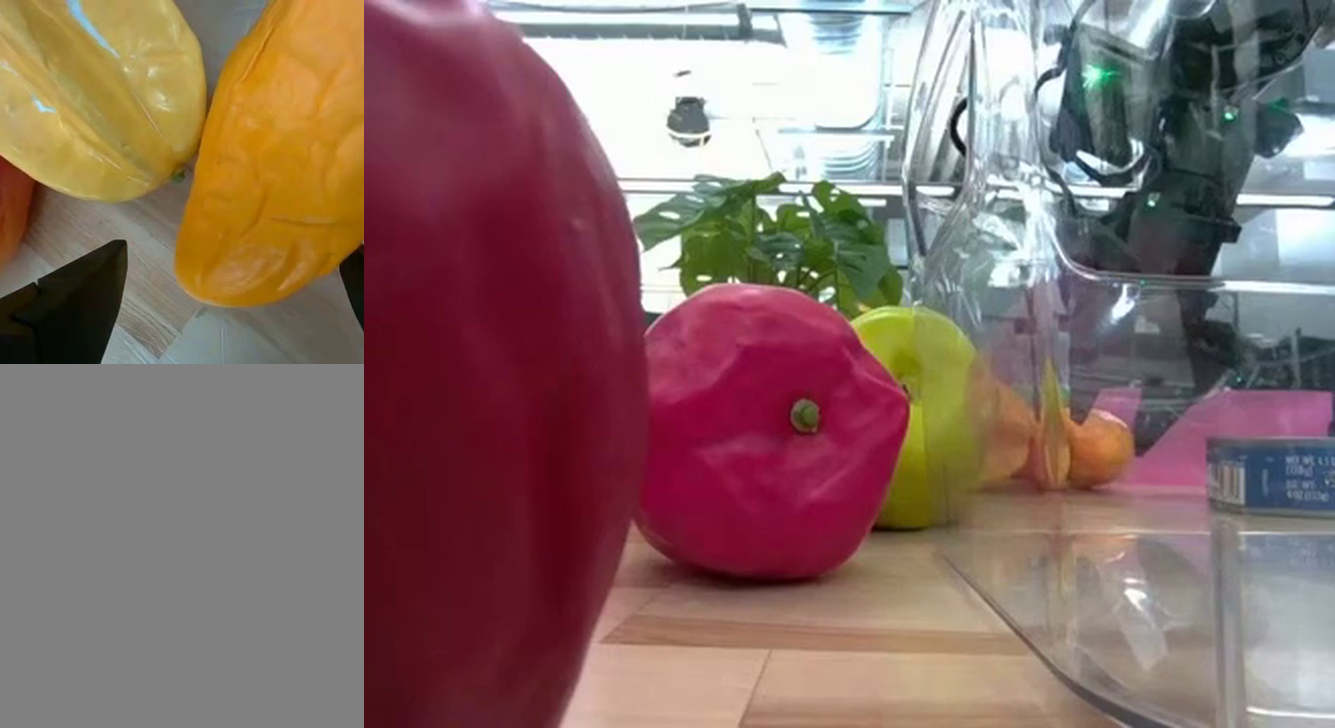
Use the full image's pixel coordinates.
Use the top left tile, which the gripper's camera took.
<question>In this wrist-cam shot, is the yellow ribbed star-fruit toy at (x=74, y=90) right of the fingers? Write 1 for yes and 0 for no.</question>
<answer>0</answer>
